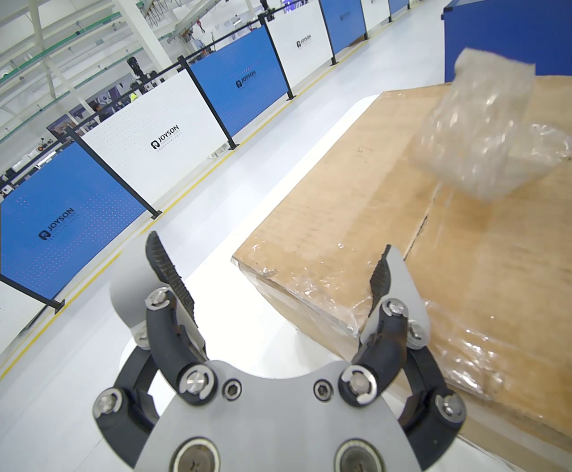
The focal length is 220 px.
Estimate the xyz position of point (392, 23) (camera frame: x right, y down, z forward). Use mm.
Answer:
(2718, -5203, 4656)

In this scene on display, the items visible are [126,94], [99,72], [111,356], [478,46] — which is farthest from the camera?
[99,72]

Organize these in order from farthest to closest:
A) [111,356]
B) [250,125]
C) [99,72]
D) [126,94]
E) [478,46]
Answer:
[99,72]
[250,125]
[126,94]
[111,356]
[478,46]

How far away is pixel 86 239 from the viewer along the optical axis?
7.165 ft

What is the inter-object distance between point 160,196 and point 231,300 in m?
2.67

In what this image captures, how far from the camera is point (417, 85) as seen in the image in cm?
218.4

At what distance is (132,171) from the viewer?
2.30m

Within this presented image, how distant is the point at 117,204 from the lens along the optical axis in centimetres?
229.9

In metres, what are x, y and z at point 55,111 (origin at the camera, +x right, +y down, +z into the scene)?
(-7.425, -4.347, 6.438)

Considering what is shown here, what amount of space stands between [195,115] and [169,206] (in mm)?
1174

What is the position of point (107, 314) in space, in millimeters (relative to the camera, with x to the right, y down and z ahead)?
(-1383, 589, 1667)

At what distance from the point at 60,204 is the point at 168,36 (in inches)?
353.90

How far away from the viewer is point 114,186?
87.53 inches

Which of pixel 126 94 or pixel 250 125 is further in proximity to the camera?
pixel 250 125

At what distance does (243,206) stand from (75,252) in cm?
189.6

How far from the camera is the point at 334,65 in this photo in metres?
3.92

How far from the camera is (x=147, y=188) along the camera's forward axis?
96.72 inches

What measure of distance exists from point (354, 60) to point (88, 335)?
5.35 m

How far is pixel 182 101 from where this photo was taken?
7.976ft

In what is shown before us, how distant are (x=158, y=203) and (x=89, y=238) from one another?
0.83 meters

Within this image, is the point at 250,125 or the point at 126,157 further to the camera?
the point at 250,125

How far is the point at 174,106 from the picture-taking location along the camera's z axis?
2392mm

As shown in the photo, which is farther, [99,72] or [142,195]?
[99,72]
